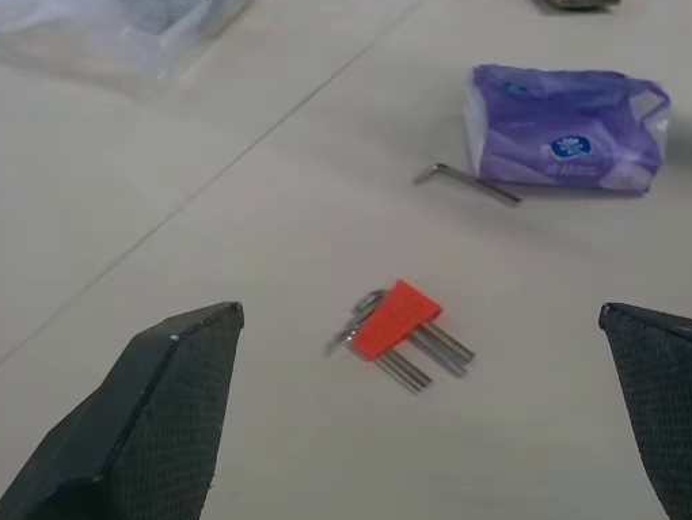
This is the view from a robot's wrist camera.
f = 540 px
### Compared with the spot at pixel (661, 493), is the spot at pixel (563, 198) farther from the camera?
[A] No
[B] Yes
B

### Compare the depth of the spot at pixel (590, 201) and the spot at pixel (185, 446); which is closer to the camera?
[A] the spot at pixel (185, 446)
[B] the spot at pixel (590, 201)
A

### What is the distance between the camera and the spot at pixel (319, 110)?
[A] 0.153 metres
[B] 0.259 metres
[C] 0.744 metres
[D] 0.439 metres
D

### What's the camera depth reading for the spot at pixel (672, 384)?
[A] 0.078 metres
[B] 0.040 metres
A

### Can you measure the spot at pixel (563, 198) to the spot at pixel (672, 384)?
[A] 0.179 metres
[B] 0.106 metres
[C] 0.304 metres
C

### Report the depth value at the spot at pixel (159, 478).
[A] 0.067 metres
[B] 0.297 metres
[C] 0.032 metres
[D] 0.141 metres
A

